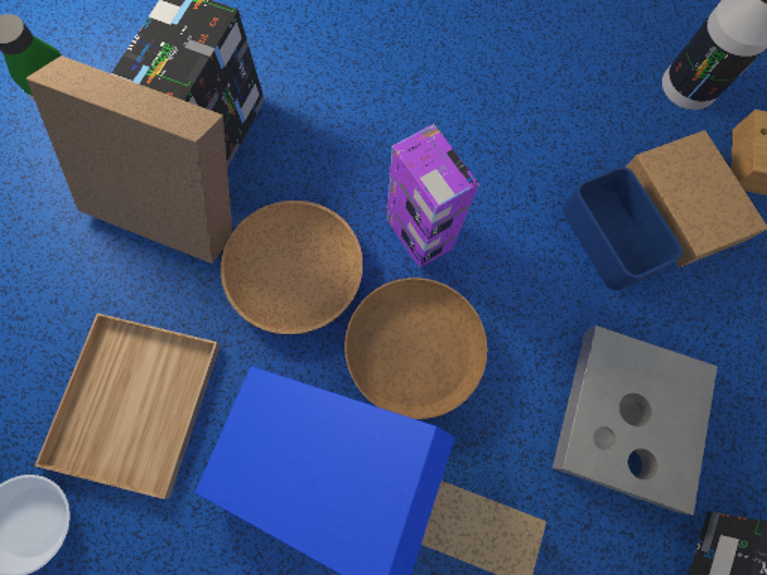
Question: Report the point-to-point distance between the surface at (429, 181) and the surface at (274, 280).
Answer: Around 19.7cm.

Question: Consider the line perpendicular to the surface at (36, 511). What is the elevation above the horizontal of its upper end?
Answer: Around 90 degrees.

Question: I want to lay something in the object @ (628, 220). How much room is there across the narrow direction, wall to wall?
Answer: Around 5.8cm.

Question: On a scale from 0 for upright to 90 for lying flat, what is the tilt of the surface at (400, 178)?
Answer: Around 0 degrees.

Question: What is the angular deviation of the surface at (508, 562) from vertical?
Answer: Around 90 degrees.

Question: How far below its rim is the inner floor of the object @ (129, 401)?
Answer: Around 1.2cm.

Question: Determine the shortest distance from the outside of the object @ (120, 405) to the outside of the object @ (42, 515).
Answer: Around 0.8cm.

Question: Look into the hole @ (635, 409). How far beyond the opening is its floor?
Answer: Around 2.1cm.

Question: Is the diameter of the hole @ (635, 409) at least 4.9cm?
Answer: Nope.

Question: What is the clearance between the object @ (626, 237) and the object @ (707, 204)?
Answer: Around 1.5cm.

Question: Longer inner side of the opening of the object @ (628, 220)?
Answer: Around 10.2cm.

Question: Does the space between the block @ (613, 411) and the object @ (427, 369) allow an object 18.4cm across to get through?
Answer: Nope.

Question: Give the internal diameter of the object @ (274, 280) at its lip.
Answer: Around 12.9cm.

